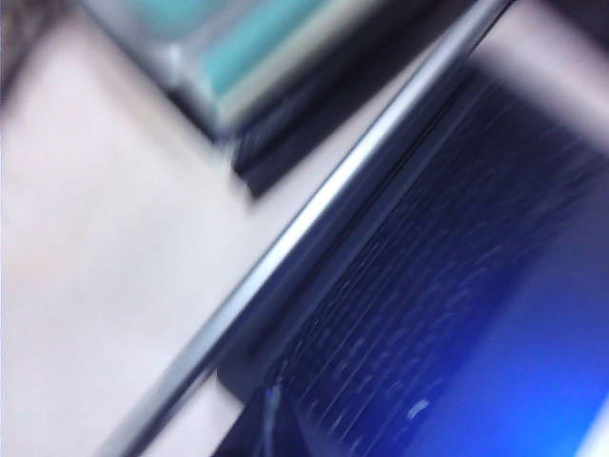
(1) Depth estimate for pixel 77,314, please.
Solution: 32 cm
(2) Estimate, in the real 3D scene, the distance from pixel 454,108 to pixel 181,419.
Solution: 30 cm
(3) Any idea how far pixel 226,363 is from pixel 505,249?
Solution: 21 cm
